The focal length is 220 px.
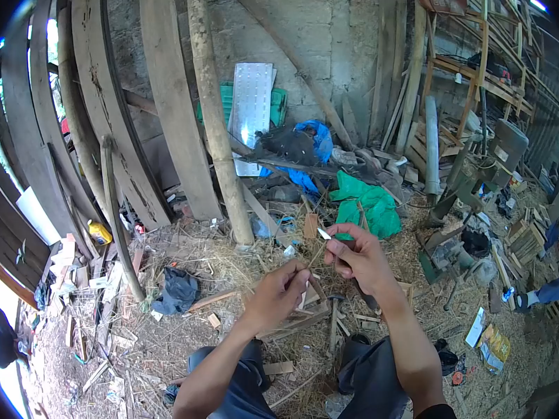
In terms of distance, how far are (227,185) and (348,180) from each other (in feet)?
1.719

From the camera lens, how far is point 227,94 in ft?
3.669

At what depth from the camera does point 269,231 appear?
97.8cm

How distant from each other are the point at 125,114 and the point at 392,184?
148.4cm

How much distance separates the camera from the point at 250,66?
1.034m

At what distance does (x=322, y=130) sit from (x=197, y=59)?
2.856ft

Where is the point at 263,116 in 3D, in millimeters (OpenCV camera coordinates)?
(-93, -522, 1131)

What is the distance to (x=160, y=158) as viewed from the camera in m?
1.125

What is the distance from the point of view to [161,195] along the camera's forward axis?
1.069 m

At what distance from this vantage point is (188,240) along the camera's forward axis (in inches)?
41.51

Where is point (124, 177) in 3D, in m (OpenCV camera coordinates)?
(-0.800, -0.170, 0.896)

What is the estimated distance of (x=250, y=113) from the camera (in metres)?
1.119

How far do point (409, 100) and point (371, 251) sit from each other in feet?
4.533

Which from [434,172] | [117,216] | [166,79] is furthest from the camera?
[434,172]

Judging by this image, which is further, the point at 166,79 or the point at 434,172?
the point at 434,172

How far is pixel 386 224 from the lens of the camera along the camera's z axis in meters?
0.895

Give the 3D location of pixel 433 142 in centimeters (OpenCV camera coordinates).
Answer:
(92.4, -41.0, 101.0)

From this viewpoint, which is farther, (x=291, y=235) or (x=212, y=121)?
(x=291, y=235)

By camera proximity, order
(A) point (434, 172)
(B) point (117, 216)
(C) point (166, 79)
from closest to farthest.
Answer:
(C) point (166, 79), (B) point (117, 216), (A) point (434, 172)

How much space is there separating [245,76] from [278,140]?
0.460 m

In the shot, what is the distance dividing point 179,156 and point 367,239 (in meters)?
0.918

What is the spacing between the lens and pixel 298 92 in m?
1.234

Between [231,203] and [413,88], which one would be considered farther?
[413,88]
